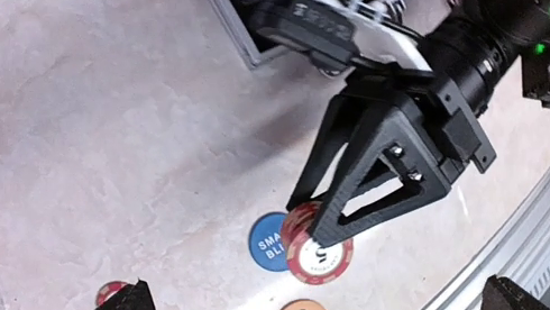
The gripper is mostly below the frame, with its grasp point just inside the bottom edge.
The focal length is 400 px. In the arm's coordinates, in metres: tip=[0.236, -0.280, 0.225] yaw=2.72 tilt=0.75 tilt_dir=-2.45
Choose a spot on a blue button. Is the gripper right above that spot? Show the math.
Blue button: pixel (266, 245)
Spot straight below the gripper: (208, 232)
Error right in the picture ~ 0.046 m
Error up in the picture ~ -0.011 m
Picture right, in the arm's axes = (cos(yaw), sin(yaw)) = (cos(2.72), sin(2.72)) = (-0.912, 0.409)
Picture up, in the arm's axes = (-sin(yaw), cos(yaw)) = (-0.409, -0.912)
Move = error right * picture right + error up * picture up = 0.046 * (-0.912, 0.409) + (-0.011) * (-0.409, -0.912) = (-0.037, 0.029) m
Goal = tip + move = (0.236, -0.280) + (-0.037, 0.029) = (0.199, -0.251) m
Distance to move = sqrt((-0.037)**2 + 0.029**2) = 0.047 m
Lined up (within 0.02 m)? 0.047 >= 0.02, so no
